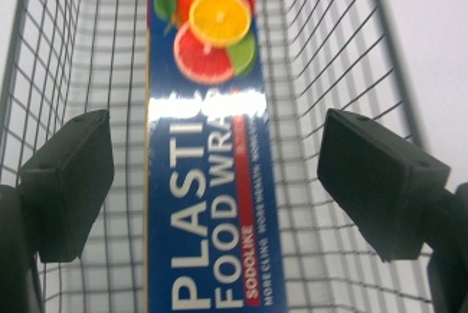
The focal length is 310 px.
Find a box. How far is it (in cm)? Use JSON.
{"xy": [213, 258], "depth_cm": 11.2}
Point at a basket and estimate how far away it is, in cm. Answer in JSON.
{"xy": [78, 49], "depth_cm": 20.4}
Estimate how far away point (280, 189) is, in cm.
17.8
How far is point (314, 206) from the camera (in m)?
0.176
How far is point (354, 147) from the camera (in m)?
0.088
